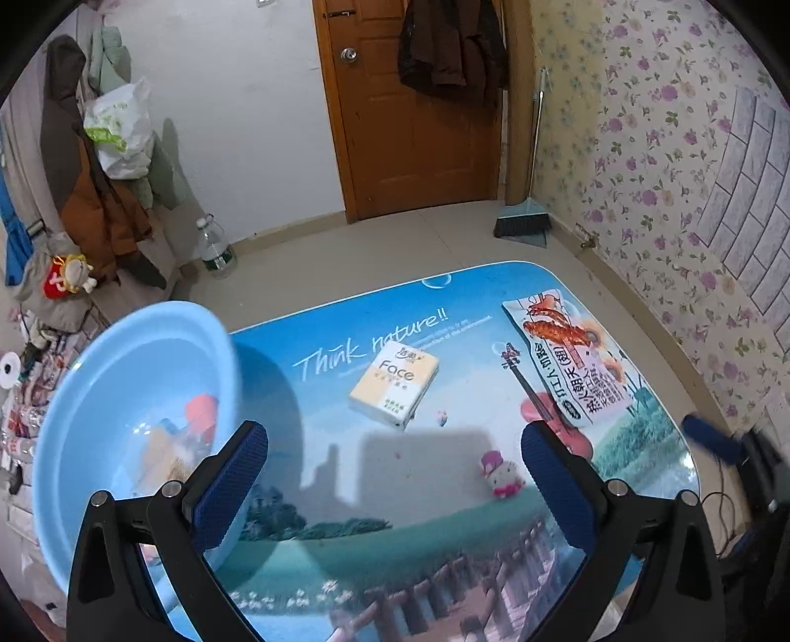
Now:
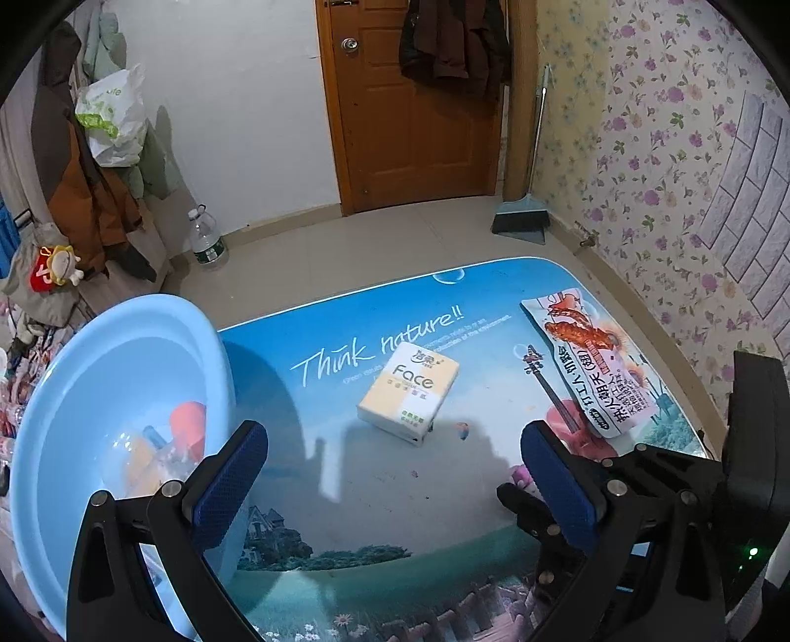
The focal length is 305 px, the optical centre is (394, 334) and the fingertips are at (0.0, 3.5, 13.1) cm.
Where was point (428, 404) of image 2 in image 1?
[409, 394]
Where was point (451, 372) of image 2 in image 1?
[431, 366]
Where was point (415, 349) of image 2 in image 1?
[400, 346]
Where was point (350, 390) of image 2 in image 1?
[344, 383]
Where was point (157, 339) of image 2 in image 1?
[171, 340]
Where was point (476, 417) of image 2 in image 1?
[455, 406]
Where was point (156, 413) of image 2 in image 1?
[172, 404]
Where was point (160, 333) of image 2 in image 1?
[175, 335]
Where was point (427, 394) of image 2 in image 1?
[408, 385]
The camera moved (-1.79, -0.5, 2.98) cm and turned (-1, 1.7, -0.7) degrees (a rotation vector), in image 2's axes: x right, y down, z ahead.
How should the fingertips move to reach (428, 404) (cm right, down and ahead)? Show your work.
Same point in image 1: (409, 394)
Lens distortion: small
With the camera's turn undone = (409, 394) rotated by (1, -1.7, 0.7) degrees = (399, 389)
Parallax in x = 399 - 428 = -29 px
Pixels from centre = 399 - 394 = 5 px
Depth = (focal length * move right - pixels from centre * move ahead) / parallax = (305 * (-1.79) - 5 * 2.98) / (-29) = (-545.95 - 14.9) / (-29) = -560.85 / (-29) = 19.3 cm
Right of the camera = (x - centre x) * depth / focal length = (428 - 394) * 19.3 / 305 = 2.2 cm
Down from the camera = (y - centre y) * depth / focal length = (404 - 334) * 19.3 / 305 = 4.4 cm
Offset = (right, down, depth) - fingertips = (2.2, 4.4, 19.3) - (0.0, 3.5, 13.1) = (2.2, 0.9, 6.2) cm
If I closed now, would that point be between the fingertips? no
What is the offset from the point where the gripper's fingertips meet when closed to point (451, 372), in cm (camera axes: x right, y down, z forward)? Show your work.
Same point in image 1: (431, 366)
Lens distortion: small
With the camera's turn undone = (431, 366) rotated by (1, -1.7, 0.7) degrees = (421, 361)
Parallax in x = 421 - 451 = -30 px
Pixels from centre = 421 - 394 = 27 px
Depth = (focal length * move right - pixels from centre * move ahead) / parallax = (305 * (-1.79) - 27 * 2.98) / (-30) = (-545.95 - 80.46) / (-30) = -626.41 / (-30) = 20.9 cm
Right of the camera = (x - centre x) * depth / focal length = (451 - 394) * 20.9 / 305 = 3.9 cm
Down from the camera = (y - centre y) * depth / focal length = (372 - 334) * 20.9 / 305 = 2.6 cm
Offset = (right, down, depth) - fingertips = (3.9, 2.6, 20.9) - (0.0, 3.5, 13.1) = (3.9, -0.9, 7.8) cm
If I closed now, would that point be between the fingertips? no
